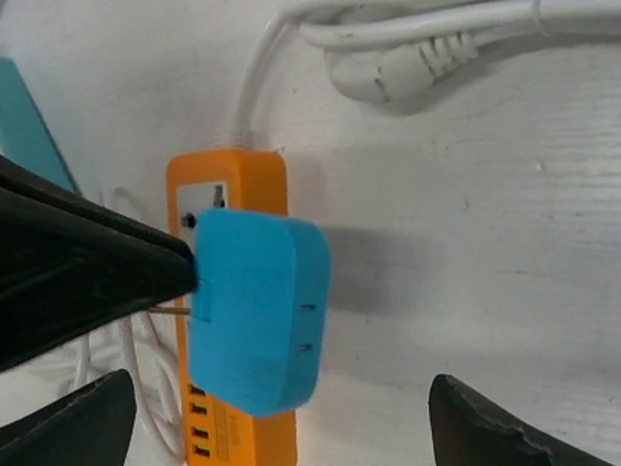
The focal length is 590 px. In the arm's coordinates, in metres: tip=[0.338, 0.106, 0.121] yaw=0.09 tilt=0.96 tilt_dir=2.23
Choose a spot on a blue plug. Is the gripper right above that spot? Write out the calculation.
Blue plug: pixel (264, 267)
Spot straight below the gripper: (453, 338)
Error right in the picture ≈ -0.025 m
Error up in the picture ≈ 0.029 m
Picture right, in the arm's axes = (cos(yaw), sin(yaw)) = (cos(0.09), sin(0.09)) = (0.996, 0.090)
Picture up, in the arm's axes = (-sin(yaw), cos(yaw)) = (-0.090, 0.996)
Move = error right × picture right + error up × picture up = -0.025 × (0.996, 0.090) + 0.029 × (-0.090, 0.996) = (-0.028, 0.027) m
Target = tip + move = (0.338, 0.106) + (-0.028, 0.027) = (0.310, 0.133) m
Distance to move = √((-0.028)² + 0.027²) = 0.039 m
Lined up (within 0.02 m)? 0.039 ≥ 0.02, so no
